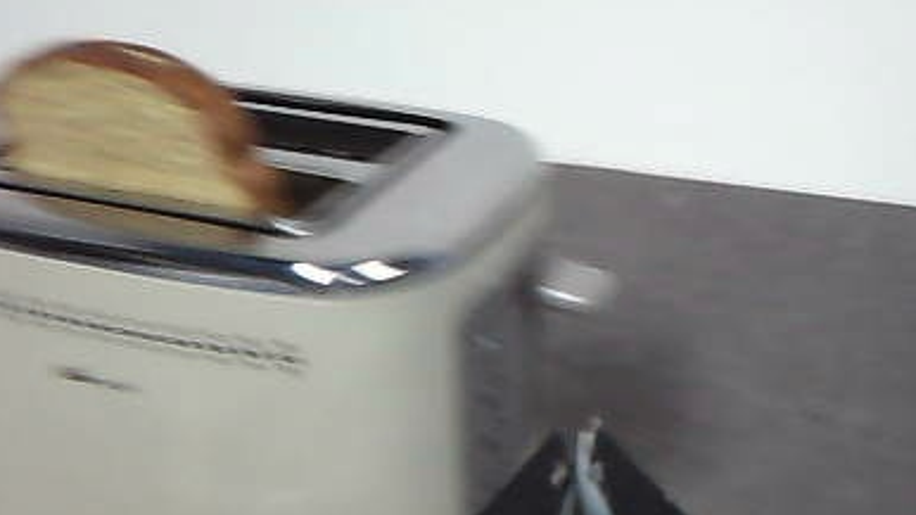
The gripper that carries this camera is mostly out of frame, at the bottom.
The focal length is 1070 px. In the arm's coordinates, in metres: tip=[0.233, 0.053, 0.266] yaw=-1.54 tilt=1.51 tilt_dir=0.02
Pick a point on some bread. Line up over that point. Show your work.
Bread: pixel (122, 134)
Where the gripper would land: below the image
Gap right in the image ~ -0.159 m
Gap up in the image ~ 0.266 m
Image right, in the arm's axes = (cos(yaw), sin(yaw)) = (cos(-1.54), sin(-1.54)) = (0.031, -1.000)
Image up, in the arm's axes = (-sin(yaw), cos(yaw)) = (1.000, 0.031)
Move = gap right * image right + gap up * image up = -0.159 * (0.031, -1.000) + 0.266 * (1.000, 0.031) = (0.261, 0.167) m
New position = tip + move = (0.233, 0.053) + (0.261, 0.167) = (0.494, 0.220) m
Distance to move = sqrt(0.261**2 + 0.167**2) = 0.310 m
Lined up before the move (within 0.02 m)? 0.310 >= 0.02, so no
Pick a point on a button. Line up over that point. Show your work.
Button: pixel (575, 288)
Where the gripper would land: below the image
Gap right in the image ~ 0.006 m
Gap up in the image ~ 0.286 m
Image right, in the arm's axes = (cos(yaw), sin(yaw)) = (cos(-1.54), sin(-1.54)) = (0.031, -1.000)
Image up, in the arm's axes = (-sin(yaw), cos(yaw)) = (1.000, 0.031)
Move = gap right * image right + gap up * image up = 0.006 * (0.031, -1.000) + 0.286 * (1.000, 0.031) = (0.286, 0.003) m
New position = tip + move = (0.233, 0.053) + (0.286, 0.003) = (0.519, 0.056) m
Distance to move = sqrt(0.286**2 + 0.003**2) = 0.286 m
Lined up before the move (within 0.02 m)? 0.286 >= 0.02, so no
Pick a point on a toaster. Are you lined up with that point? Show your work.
Toaster: pixel (202, 373)
Where the gripper would land: below the image
Gap right in the image ~ -0.124 m
Gap up in the image ~ 0.225 m
Image right, in the arm's axes = (cos(yaw), sin(yaw)) = (cos(-1.54), sin(-1.54)) = (0.031, -1.000)
Image up, in the arm's axes = (-sin(yaw), cos(yaw)) = (1.000, 0.031)
Move = gap right * image right + gap up * image up = -0.124 * (0.031, -1.000) + 0.225 * (1.000, 0.031) = (0.221, 0.131) m
New position = tip + move = (0.233, 0.053) + (0.221, 0.131) = (0.454, 0.184) m
Distance to move = sqrt(0.221**2 + 0.131**2) = 0.257 m
Lined up (within 0.02 m)? 0.257 >= 0.02, so no
